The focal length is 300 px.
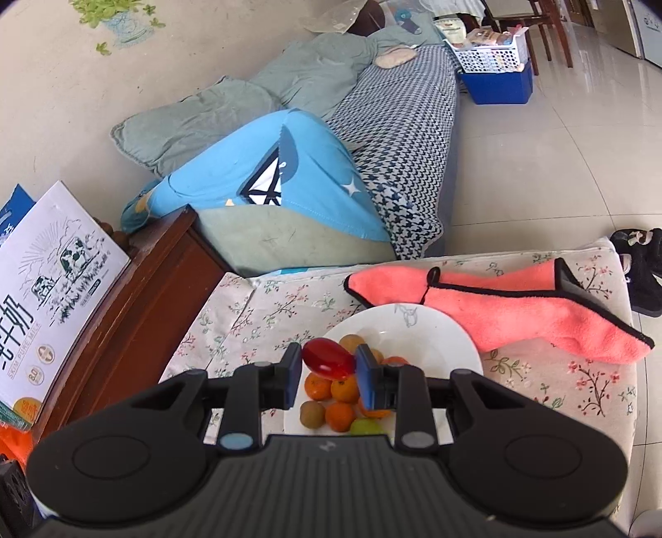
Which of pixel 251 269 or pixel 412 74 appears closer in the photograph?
pixel 251 269

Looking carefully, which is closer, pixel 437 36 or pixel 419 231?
pixel 419 231

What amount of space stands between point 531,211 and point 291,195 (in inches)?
28.40

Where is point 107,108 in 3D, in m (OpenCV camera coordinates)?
(-0.653, -0.510, 0.640)

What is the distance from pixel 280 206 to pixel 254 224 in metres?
0.07

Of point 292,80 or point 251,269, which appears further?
point 292,80

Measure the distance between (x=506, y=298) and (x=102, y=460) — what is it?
27.6 cm

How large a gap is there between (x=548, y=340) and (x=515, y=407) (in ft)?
0.74

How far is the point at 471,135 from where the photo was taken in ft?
3.79

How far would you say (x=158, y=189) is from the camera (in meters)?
0.52

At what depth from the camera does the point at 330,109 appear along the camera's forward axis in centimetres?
100.5

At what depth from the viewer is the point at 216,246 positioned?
562 mm

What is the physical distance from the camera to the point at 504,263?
0.31 metres

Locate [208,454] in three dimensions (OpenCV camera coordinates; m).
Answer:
(-0.024, 0.035, 0.051)

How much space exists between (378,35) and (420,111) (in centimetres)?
110.7

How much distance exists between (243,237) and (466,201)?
0.73 metres

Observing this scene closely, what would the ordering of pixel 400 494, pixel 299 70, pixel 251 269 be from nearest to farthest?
pixel 400 494
pixel 251 269
pixel 299 70

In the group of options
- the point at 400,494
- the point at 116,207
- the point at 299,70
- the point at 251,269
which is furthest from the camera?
the point at 299,70

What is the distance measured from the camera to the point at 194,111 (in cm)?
78.0

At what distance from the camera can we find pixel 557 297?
7.90 inches

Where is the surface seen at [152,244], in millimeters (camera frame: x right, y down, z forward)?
(-286, -56, 450)

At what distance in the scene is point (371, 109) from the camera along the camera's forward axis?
0.81m

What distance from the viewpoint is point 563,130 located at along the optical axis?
0.87m
